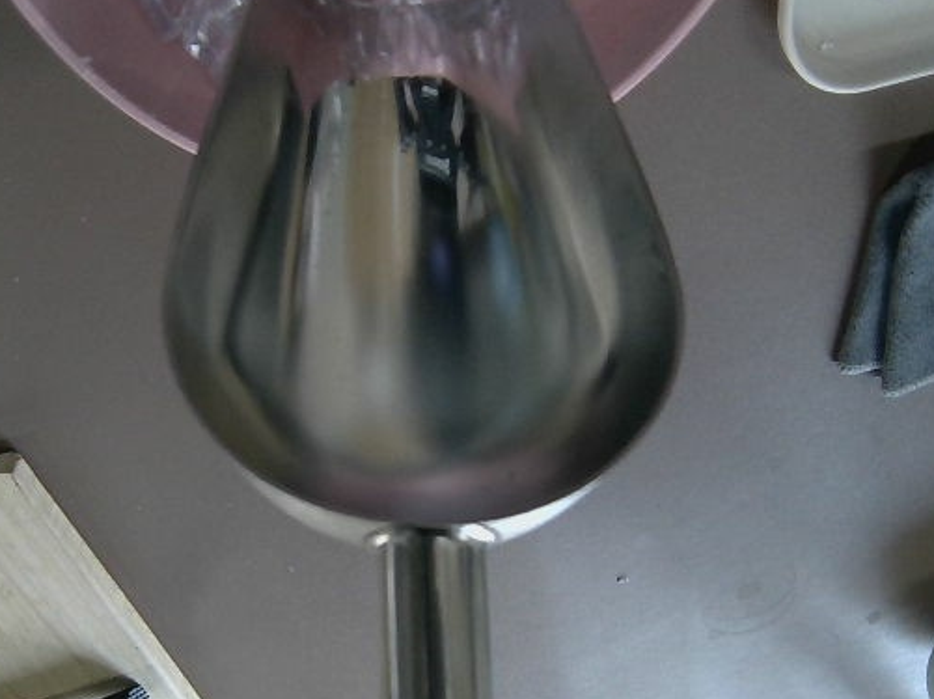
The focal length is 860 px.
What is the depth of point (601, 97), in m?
0.130
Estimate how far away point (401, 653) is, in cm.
10.5
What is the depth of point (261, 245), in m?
0.119
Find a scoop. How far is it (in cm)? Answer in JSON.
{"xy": [422, 306], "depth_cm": 11.0}
